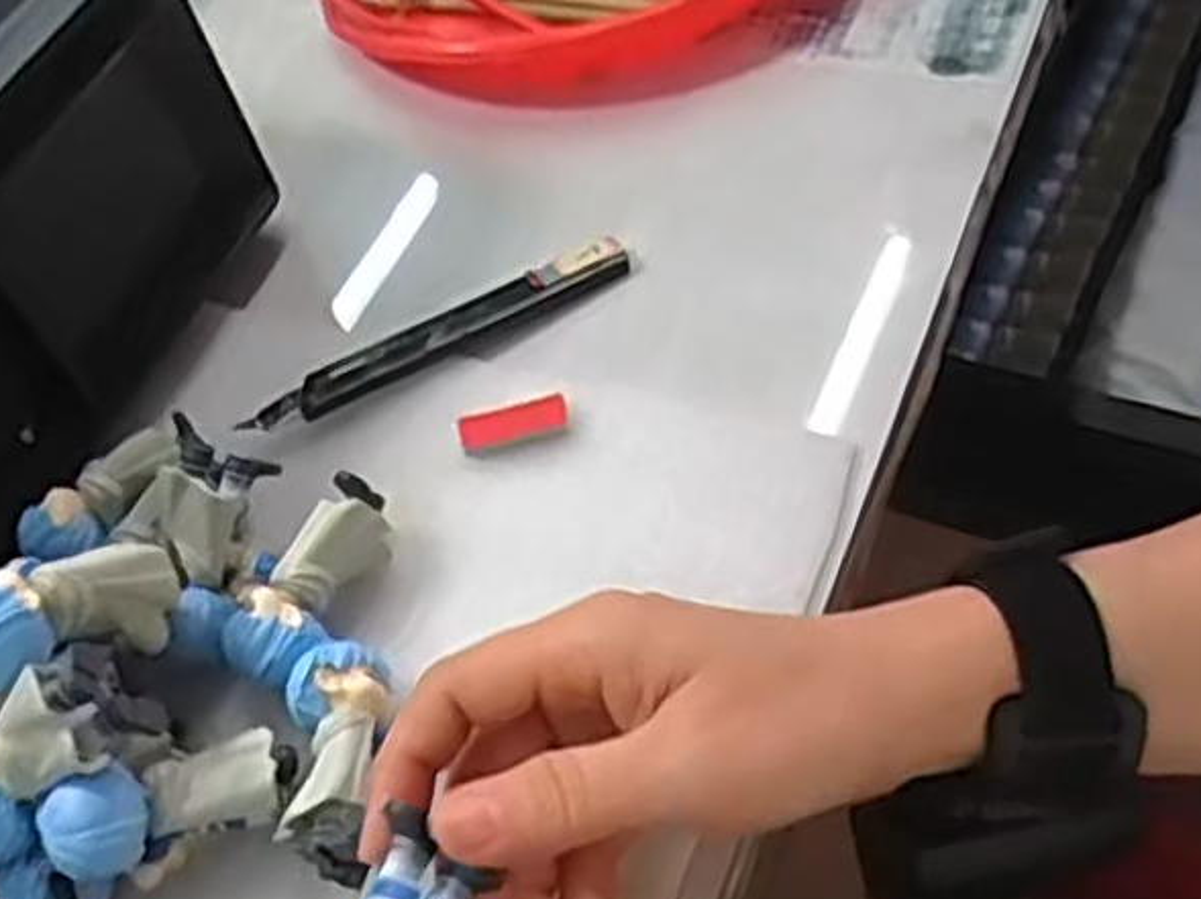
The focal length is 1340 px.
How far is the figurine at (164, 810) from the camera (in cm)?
34.0
